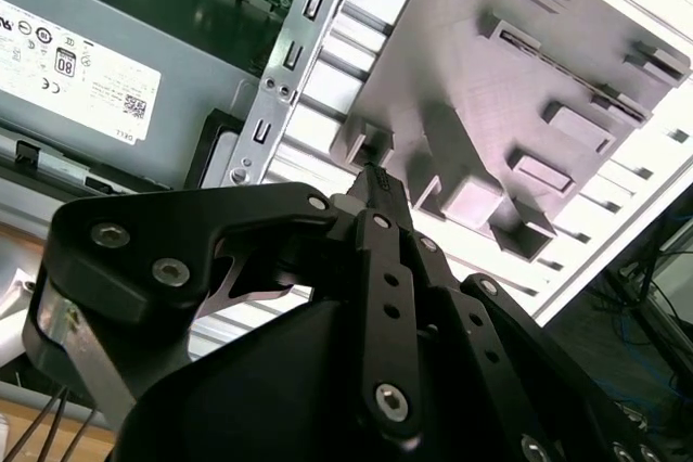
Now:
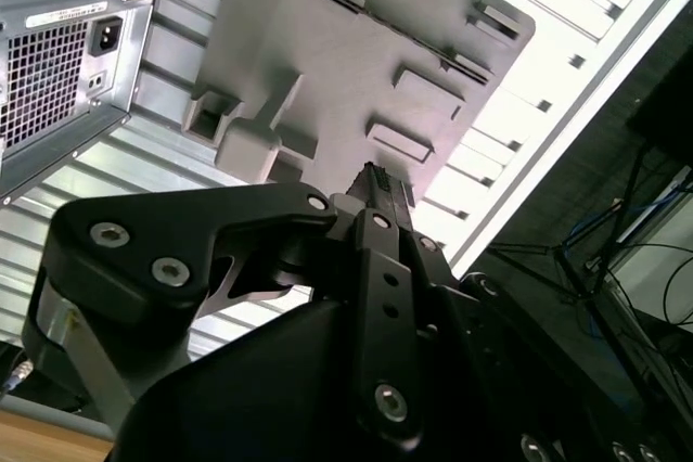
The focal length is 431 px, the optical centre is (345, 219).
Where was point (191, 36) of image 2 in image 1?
[352, 71]
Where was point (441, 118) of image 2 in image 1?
[586, 151]
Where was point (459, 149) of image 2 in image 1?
[594, 178]
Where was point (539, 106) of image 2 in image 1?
[674, 137]
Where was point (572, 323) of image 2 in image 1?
[603, 329]
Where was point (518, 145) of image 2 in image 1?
[649, 174]
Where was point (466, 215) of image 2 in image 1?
[588, 238]
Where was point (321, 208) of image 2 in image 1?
on the gripper
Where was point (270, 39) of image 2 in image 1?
[431, 76]
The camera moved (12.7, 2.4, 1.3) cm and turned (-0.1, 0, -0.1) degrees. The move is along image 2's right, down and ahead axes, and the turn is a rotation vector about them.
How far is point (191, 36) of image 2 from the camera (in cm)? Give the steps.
Match in image 1: (352, 71)
Lens distortion: small
With the camera's turn undone = (352, 71) rotated by (0.1, 0, 0.1) degrees = (352, 70)
Parallax in x = 352 - 191 = 161 px
Pixels from centre = 352 - 345 = 7 px
Depth = (focal length × move right - pixels from centre × move ahead) / parallax = (431 × 12.7 - 7 × 1.3) / 161 = (5473.7 - 9.1) / 161 = 5464.6 / 161 = 33.9 cm
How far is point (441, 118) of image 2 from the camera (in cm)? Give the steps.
Match in image 1: (586, 151)
Lens distortion: small
With the camera's turn undone = (586, 151) rotated by (0.1, 0, 0.1) degrees = (586, 151)
Parallax in x = 586 - 441 = 145 px
Pixels from centre = 586 - 345 = 241 px
Depth = (focal length × move right - pixels from centre × move ahead) / parallax = (431 × 12.7 - 241 × 1.3) / 145 = (5473.7 - 313.3) / 145 = 5160.4 / 145 = 35.6 cm
